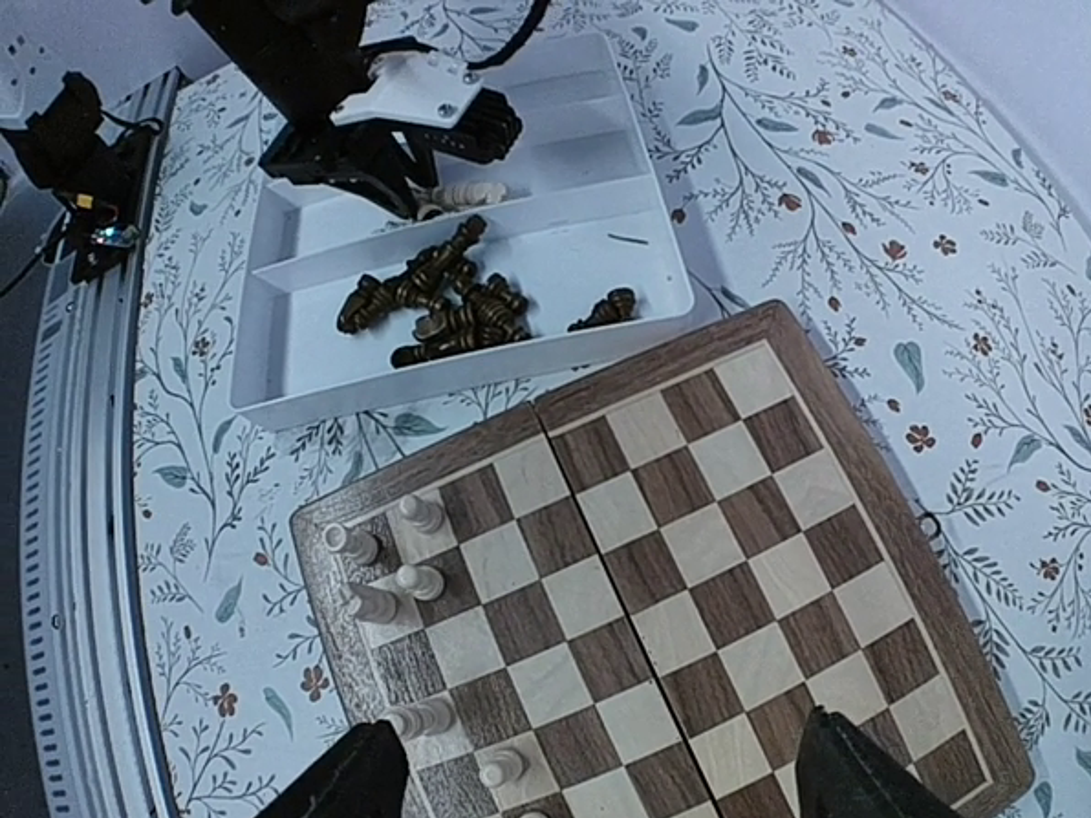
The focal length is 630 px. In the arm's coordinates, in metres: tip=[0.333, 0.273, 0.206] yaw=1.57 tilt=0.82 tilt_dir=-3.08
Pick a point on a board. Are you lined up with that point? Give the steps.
Board: at (681, 549)
Spot straight below the gripper: (627, 700)
Offset right in the picture: about 0.027 m
Offset up in the picture: about 0.066 m
Picture right, in the arm's axes = (cos(yaw), sin(yaw)) = (cos(1.57), sin(1.57)) = (0.001, 1.000)
Picture up, in the arm's axes = (-sin(yaw), cos(yaw)) = (-1.000, 0.001)
Move = offset right * picture right + offset up * picture up = 0.027 * (0.001, 1.000) + 0.066 * (-1.000, 0.001) = (-0.066, 0.027) m
New position = tip + move = (0.333, 0.273) + (-0.066, 0.027) = (0.267, 0.300) m
Distance to move = sqrt((-0.066)^2 + 0.027^2) = 0.071 m
Lined up (within 0.02 m)? 0.071 >= 0.02, so no
